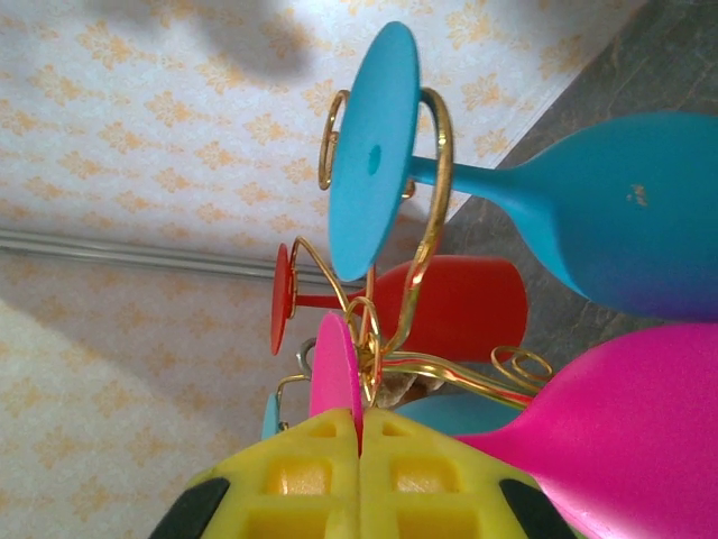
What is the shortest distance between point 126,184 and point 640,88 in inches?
27.10

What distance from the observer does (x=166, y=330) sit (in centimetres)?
78.7

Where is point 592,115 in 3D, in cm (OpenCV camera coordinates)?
(26.4, -17.3, 50.0)

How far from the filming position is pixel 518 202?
0.486 feet

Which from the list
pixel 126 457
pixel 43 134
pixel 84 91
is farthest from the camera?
pixel 126 457

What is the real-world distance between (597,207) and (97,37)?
0.535 meters

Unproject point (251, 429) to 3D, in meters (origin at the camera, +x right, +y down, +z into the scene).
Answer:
(-0.194, 0.284, 0.758)

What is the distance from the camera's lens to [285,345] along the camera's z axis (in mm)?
850

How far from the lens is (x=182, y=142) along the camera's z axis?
60.2 cm

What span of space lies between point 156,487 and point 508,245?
2.120 feet

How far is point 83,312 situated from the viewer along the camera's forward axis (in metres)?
0.753

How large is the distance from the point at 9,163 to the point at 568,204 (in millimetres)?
755

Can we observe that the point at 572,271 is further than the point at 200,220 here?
No

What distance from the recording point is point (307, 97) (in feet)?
1.792

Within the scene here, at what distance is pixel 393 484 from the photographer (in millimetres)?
64

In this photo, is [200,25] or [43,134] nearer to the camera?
[200,25]

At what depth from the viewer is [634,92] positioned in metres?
0.451

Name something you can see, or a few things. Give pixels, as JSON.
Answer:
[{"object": "pink foot disc", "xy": [337, 371]}, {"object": "pink bowl", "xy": [640, 427]}, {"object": "gold wires", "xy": [445, 168]}]
